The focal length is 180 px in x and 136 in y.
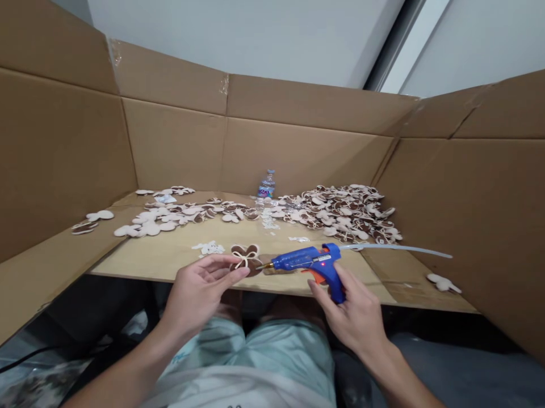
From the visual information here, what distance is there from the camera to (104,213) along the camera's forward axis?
490 millimetres

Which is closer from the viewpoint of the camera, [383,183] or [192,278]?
[192,278]

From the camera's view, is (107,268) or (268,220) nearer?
(107,268)

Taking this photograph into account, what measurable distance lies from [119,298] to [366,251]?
1.036 m

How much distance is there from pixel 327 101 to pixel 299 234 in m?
0.688

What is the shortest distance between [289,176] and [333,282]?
0.682 metres

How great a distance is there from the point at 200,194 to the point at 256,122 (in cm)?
48.1

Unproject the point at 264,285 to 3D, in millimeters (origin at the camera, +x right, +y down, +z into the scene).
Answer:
(-19, 230, 383)

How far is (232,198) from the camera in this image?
32.66 inches

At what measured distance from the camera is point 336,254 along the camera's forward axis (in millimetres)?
272

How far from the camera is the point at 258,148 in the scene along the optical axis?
790 mm

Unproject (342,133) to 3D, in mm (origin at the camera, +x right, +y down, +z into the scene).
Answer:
(293, -401, 787)

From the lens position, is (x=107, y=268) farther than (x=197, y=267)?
Yes

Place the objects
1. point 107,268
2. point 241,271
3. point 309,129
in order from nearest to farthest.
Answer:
point 241,271 → point 107,268 → point 309,129

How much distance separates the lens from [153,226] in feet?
1.583

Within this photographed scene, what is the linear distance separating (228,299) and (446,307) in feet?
1.609

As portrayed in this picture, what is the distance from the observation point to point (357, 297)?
0.764ft

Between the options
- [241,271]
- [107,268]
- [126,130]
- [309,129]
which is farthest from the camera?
[309,129]

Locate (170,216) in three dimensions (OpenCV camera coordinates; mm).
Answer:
(-334, 53, 557)

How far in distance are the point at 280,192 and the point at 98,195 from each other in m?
0.710

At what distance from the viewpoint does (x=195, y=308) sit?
187 millimetres

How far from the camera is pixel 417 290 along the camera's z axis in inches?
17.97

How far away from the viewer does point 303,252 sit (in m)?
0.264
